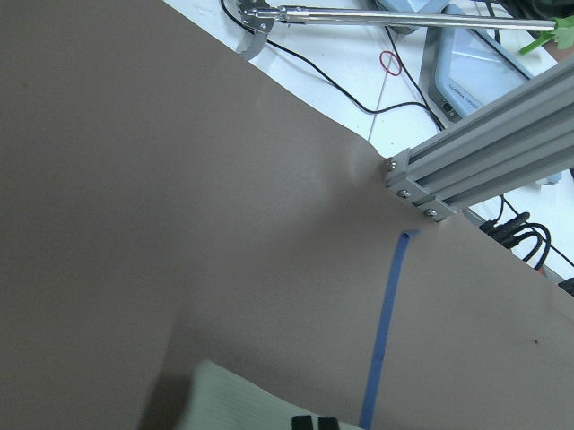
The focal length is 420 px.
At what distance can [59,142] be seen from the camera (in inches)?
9.06

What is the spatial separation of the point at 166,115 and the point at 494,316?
1.078 feet

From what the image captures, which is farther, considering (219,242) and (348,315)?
(348,315)

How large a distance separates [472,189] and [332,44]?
315 millimetres

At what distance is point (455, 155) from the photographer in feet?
0.982

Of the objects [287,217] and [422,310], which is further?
[422,310]

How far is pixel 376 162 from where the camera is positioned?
35.6cm

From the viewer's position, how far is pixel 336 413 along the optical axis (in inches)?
10.47

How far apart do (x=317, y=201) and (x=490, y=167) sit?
0.126 metres

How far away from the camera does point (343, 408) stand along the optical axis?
27.0 centimetres

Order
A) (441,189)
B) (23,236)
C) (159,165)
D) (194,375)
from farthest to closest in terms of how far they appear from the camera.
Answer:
(441,189) → (159,165) → (194,375) → (23,236)

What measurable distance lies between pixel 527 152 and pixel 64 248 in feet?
0.948

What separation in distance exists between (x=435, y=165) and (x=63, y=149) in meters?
0.250

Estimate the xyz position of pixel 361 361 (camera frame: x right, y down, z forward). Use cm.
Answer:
(5.1, 10.0, 28.9)

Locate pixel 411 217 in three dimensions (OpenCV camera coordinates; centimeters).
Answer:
(10.6, 0.0, 35.8)

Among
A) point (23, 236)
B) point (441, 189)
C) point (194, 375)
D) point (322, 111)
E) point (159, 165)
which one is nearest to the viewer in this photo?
point (23, 236)

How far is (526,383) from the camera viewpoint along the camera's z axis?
1.229ft

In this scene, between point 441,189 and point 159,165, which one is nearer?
point 159,165

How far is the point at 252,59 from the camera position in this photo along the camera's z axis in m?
0.465

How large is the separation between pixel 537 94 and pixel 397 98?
34.8 centimetres

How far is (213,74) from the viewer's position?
300 mm

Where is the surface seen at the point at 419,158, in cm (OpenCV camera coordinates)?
(10.4, -4.7, 33.0)

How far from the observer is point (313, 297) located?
0.284 meters
